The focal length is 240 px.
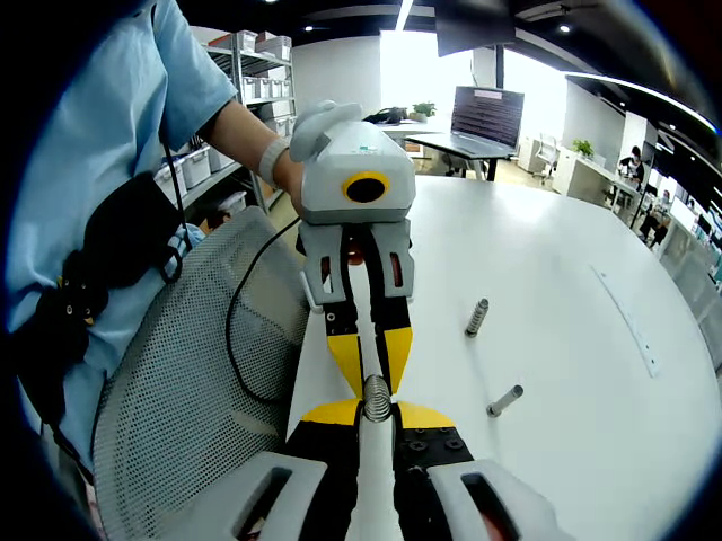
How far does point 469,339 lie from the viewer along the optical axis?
276 millimetres

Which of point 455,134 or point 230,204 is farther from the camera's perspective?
point 230,204

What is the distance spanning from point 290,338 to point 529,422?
31.4cm

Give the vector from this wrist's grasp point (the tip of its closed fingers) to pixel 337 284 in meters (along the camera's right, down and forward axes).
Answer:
(-0.027, -0.064, 0.037)

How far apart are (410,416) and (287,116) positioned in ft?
13.625

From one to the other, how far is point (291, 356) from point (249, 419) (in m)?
0.106

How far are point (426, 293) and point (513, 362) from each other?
0.154 metres

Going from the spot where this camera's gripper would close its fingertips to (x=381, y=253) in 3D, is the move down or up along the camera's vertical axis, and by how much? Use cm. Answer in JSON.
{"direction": "up", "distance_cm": 8.7}

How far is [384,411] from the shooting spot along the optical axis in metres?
0.109

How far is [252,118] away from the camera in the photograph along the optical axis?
21.8cm

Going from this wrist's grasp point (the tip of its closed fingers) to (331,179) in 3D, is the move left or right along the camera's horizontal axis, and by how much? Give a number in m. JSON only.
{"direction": "left", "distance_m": 0.027}

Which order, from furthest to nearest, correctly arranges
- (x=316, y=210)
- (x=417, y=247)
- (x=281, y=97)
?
(x=281, y=97) > (x=417, y=247) > (x=316, y=210)

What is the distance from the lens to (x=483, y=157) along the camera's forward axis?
1.972 ft

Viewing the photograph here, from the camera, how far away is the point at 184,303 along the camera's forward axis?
0.618 ft

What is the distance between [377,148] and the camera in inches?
4.63

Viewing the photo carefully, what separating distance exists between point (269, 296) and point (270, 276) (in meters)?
0.029

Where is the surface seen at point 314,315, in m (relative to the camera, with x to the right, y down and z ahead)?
(-0.078, 0.037, 0.316)

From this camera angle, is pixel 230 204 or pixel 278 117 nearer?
pixel 230 204

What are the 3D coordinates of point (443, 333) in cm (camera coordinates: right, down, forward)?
(9.0, 5.7, 28.6)

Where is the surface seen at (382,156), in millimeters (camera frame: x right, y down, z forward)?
(6, -72, 117)

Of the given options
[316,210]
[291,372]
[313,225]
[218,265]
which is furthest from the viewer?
[291,372]

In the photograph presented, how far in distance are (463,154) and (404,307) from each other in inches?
26.00

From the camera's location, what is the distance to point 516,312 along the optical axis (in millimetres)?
300

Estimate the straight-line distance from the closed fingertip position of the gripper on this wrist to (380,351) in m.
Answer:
0.042

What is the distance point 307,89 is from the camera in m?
3.043

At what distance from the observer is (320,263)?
166 millimetres

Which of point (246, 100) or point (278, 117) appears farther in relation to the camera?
point (278, 117)
